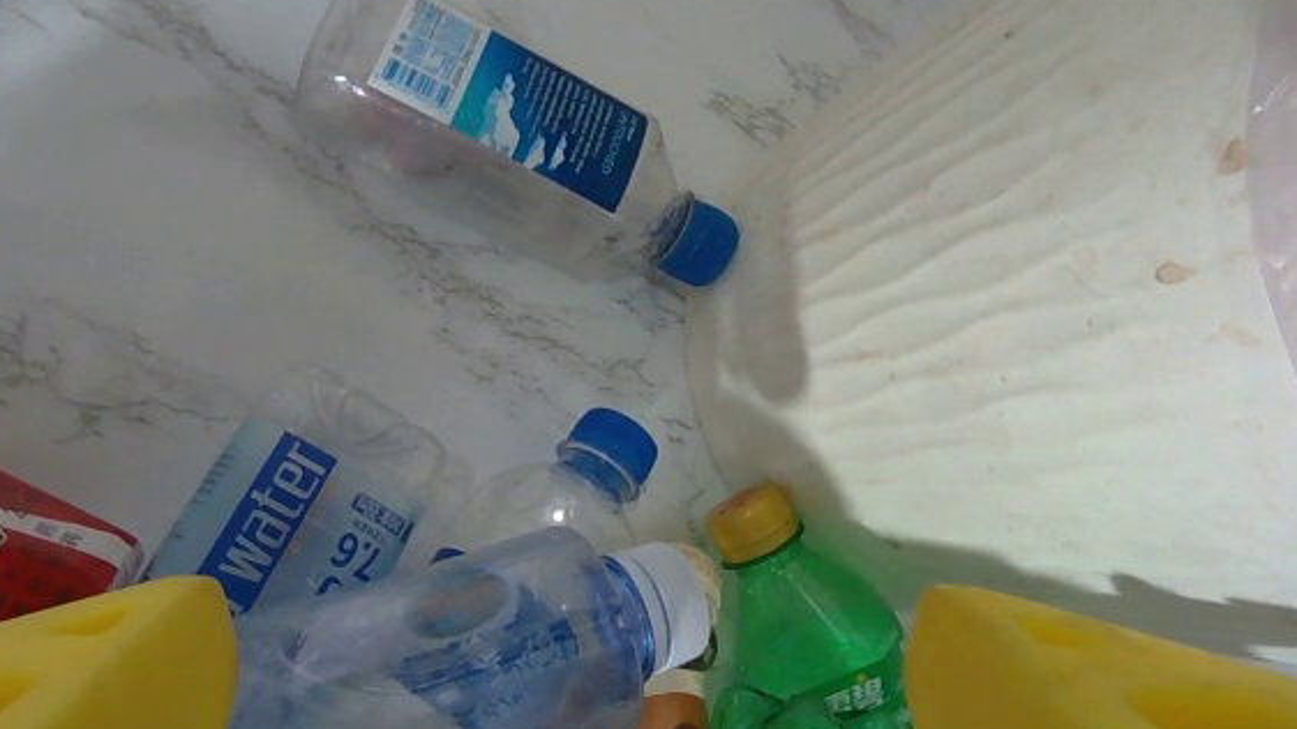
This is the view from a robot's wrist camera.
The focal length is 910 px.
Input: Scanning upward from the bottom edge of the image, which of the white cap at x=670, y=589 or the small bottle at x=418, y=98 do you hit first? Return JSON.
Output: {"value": "the white cap"}
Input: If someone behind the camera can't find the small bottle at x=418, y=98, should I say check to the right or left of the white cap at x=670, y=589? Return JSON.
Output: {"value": "left"}
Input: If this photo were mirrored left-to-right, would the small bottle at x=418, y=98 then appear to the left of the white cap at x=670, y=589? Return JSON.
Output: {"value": "no"}
